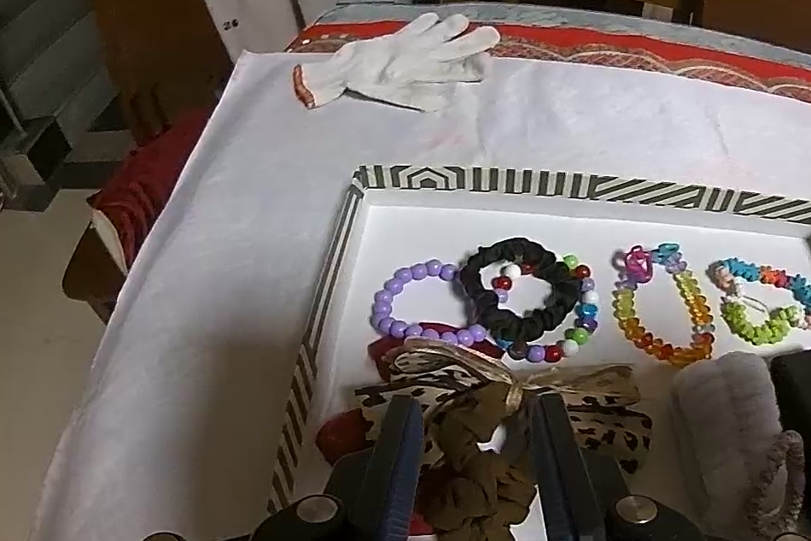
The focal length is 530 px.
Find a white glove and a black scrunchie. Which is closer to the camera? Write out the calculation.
White glove: pixel (405, 66), depth ≈ 43.8 cm
Black scrunchie: pixel (504, 324), depth ≈ 27.5 cm
Compare the depths: 27.5 < 43.8
Closer: black scrunchie
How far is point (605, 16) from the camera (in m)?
0.529
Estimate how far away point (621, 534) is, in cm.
7.1
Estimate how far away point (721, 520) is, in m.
0.210
